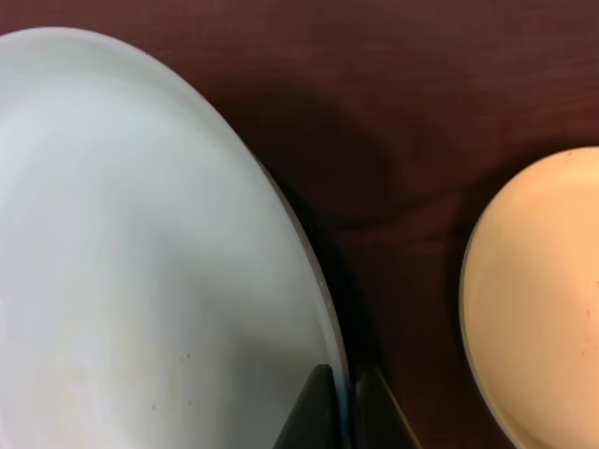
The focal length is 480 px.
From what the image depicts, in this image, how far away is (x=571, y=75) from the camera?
0.312 metres

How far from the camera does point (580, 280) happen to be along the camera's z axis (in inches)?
10.14

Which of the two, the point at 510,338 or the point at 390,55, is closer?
the point at 510,338

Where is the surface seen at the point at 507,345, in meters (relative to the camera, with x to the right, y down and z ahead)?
(0.108, 0.063, 0.243)

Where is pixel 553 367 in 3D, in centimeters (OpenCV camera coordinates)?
(13.3, 7.5, 24.2)

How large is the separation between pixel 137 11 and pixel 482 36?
8.84 inches

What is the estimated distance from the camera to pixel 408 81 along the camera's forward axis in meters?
0.302

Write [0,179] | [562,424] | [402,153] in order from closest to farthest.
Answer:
[0,179] → [562,424] → [402,153]

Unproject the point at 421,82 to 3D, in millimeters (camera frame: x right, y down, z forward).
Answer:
(78, -90, 302)

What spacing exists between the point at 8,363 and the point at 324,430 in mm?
124

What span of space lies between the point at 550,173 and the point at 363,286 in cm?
12.2

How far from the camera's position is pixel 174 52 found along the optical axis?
0.976 ft

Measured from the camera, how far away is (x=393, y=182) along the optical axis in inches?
10.95

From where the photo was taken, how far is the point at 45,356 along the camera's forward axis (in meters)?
0.146

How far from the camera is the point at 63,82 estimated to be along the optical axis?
0.409 feet

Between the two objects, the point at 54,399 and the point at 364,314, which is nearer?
the point at 54,399

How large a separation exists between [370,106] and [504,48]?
0.353 ft

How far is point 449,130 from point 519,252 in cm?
8.6

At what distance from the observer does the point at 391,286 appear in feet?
0.845

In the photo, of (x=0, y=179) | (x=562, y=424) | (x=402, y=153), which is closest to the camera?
(x=0, y=179)

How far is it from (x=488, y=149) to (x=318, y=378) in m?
0.245

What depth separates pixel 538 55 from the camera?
31.5cm

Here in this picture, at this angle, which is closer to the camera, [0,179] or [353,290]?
[0,179]
